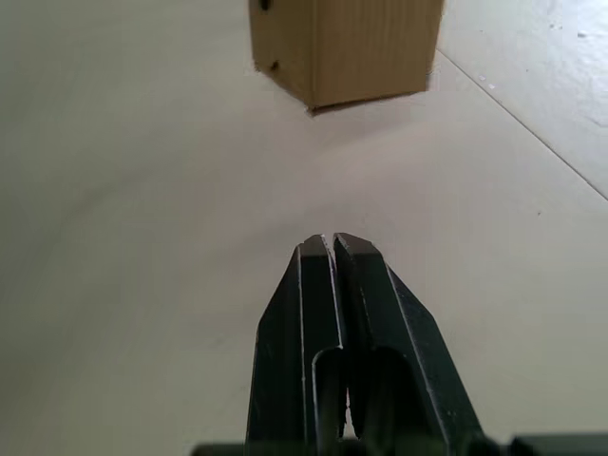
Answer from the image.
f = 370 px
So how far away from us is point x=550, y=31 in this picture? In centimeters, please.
roughly 28.0 centimeters
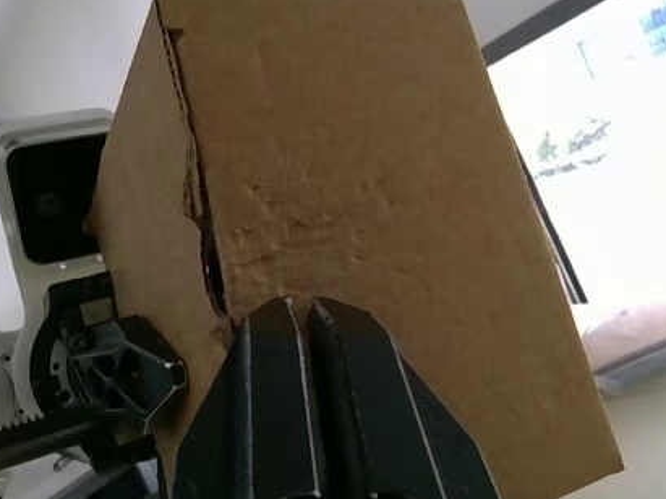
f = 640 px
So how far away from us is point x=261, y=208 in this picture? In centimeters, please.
roughly 10.7 centimeters
